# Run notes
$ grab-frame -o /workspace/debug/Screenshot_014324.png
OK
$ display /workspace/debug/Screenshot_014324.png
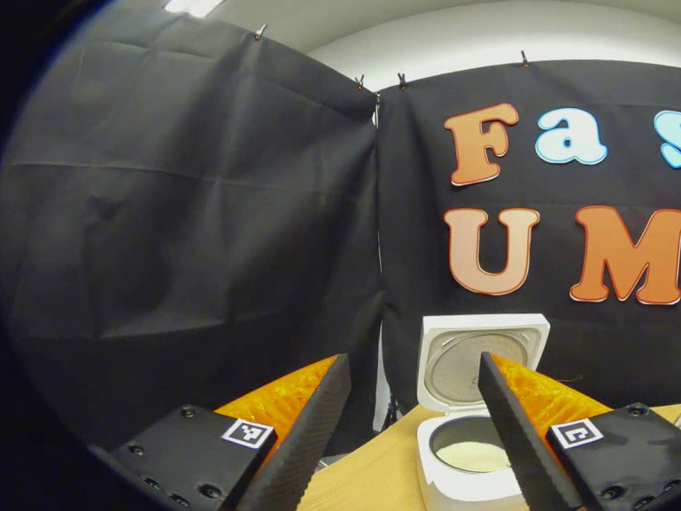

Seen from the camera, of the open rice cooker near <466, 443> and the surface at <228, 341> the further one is the surface at <228, 341>.
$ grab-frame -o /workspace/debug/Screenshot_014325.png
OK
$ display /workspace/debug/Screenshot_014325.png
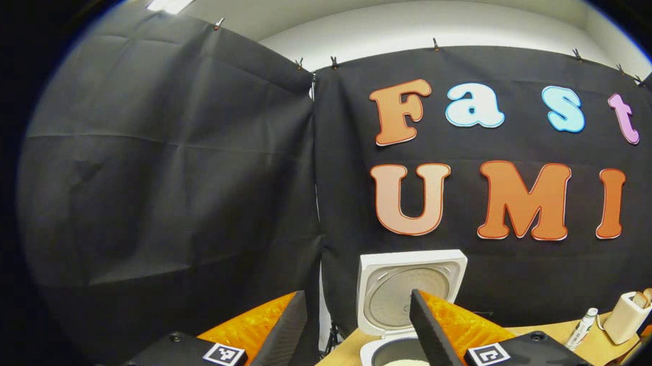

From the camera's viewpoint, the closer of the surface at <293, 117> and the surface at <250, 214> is the surface at <250, 214>.
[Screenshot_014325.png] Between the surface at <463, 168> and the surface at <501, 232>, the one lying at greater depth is the surface at <463, 168>.
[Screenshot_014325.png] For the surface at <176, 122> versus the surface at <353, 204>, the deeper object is the surface at <353, 204>.
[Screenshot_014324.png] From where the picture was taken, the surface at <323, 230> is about 93.6 cm away.
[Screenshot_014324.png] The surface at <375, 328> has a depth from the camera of 108.4 cm.
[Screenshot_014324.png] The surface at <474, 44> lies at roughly 83.8 cm from the camera.
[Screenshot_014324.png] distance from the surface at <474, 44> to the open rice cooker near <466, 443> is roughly 164.7 cm
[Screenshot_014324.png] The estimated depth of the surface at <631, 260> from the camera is 45.6 cm.
